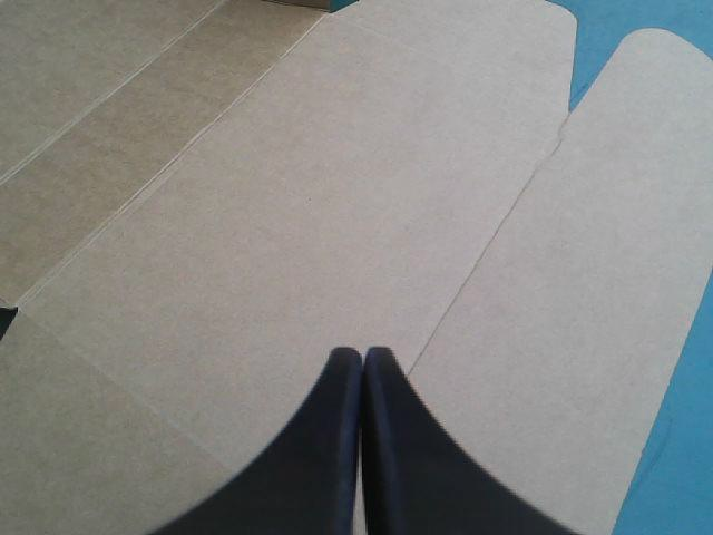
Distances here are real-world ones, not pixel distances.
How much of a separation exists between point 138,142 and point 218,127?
0.167 ft

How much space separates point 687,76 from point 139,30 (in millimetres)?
379

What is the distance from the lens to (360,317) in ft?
0.903

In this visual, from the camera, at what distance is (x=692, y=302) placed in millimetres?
268

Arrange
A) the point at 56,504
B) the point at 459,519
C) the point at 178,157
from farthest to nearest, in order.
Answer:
the point at 178,157 → the point at 56,504 → the point at 459,519

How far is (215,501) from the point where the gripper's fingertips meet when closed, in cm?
5.9

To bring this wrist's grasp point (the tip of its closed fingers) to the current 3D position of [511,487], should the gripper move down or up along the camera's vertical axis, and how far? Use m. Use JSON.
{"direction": "down", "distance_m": 0.069}

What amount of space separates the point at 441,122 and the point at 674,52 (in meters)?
0.163

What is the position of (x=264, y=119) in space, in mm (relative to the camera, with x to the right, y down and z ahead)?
(-58, -78, 354)

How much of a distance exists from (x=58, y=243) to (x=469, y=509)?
1.006 ft

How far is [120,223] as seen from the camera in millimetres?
316

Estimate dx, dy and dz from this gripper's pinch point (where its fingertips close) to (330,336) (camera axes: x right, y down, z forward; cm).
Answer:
(-1.4, 1.4, 14.8)

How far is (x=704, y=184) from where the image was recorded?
0.305 m

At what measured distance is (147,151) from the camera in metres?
0.346

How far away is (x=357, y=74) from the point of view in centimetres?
37.3

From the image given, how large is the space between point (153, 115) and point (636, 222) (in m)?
0.299

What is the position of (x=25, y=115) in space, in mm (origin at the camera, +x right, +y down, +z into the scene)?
(-220, -84, 370)

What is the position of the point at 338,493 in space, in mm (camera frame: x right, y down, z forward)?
(-2, 31, 68)

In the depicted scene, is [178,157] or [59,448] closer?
[59,448]

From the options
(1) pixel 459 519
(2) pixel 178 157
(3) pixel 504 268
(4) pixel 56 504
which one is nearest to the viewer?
(1) pixel 459 519

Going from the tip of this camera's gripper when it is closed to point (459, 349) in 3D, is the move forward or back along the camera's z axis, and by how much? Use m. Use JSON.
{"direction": "forward", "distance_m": 0.140}

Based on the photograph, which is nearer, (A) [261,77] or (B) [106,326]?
(B) [106,326]

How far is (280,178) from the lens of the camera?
32.7 centimetres

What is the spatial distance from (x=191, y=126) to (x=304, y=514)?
32.6 centimetres

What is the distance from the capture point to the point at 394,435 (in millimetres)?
84

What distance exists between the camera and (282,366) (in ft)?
0.866
